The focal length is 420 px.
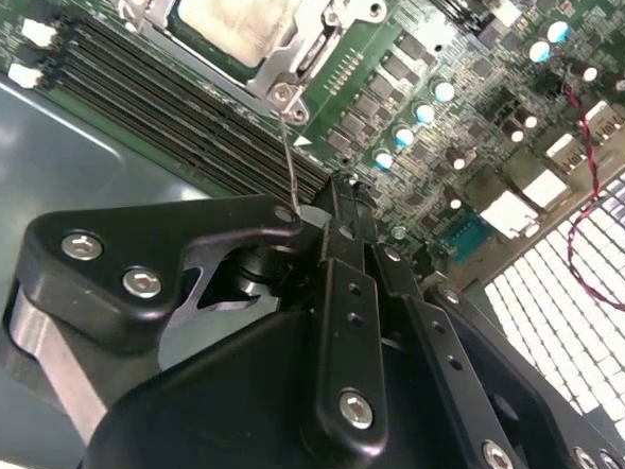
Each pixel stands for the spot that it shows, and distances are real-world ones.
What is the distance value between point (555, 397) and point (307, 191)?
0.488 ft

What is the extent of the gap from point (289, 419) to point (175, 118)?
16.9 centimetres

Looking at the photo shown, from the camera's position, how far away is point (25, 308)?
0.069 meters

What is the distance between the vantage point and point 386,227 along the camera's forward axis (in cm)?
23.1

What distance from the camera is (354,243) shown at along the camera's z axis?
119 millimetres

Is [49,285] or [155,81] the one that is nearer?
[49,285]

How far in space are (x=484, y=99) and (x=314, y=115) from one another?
0.258 feet

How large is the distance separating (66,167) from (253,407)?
0.184 m

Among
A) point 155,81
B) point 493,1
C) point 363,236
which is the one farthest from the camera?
point 155,81

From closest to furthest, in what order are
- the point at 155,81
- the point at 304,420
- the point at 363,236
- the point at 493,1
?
the point at 304,420 → the point at 363,236 → the point at 493,1 → the point at 155,81

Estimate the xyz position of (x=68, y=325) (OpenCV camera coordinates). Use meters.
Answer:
(-0.039, 0.015, 0.068)

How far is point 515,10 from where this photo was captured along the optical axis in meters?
0.156

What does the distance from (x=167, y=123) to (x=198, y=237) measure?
133mm

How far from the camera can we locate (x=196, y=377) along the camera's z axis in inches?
2.51

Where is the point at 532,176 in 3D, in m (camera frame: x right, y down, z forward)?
(0.098, -0.026, 0.186)

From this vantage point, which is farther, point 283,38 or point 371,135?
point 371,135

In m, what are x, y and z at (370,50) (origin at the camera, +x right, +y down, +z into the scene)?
(0.025, -0.080, 0.181)

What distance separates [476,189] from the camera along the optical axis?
0.678 feet

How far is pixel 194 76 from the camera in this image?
7.39 inches

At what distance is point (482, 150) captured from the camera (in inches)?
8.06

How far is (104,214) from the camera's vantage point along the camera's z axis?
0.079 metres

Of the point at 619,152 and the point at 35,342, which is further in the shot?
the point at 619,152
